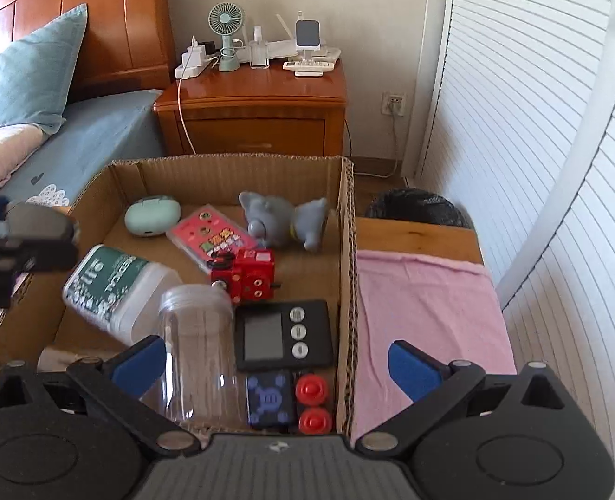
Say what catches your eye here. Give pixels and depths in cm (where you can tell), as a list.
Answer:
- red toy [251,274]: 24.8 cm
- box [244,174]: 33.0 cm
- mint case [153,216]: 31.4 cm
- grey elephant toy [281,216]: 28.3 cm
- black bin [416,207]: 86.6 cm
- clear jar [197,351]

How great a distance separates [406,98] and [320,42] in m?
0.45

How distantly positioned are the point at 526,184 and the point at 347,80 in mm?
749

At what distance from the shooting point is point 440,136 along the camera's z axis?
3.427 ft

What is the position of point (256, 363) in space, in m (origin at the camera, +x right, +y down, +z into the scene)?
(-0.034, 0.078, 0.225)

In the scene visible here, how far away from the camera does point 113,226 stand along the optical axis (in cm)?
33.5

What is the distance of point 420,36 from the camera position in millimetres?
944

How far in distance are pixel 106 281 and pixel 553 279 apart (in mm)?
554

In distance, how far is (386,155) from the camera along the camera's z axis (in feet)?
4.27

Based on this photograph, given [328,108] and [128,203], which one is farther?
[328,108]

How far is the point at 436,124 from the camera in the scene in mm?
1082

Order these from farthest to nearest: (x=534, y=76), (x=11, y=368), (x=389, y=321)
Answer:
1. (x=534, y=76)
2. (x=389, y=321)
3. (x=11, y=368)

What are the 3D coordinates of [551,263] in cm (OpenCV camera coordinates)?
(37.1, 1.7, 42.9)

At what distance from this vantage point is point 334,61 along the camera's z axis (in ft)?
2.86

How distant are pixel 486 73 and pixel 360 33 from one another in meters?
0.47

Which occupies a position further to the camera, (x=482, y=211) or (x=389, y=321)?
(x=482, y=211)

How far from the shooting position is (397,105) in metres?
1.14

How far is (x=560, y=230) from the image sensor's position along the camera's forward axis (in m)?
0.41
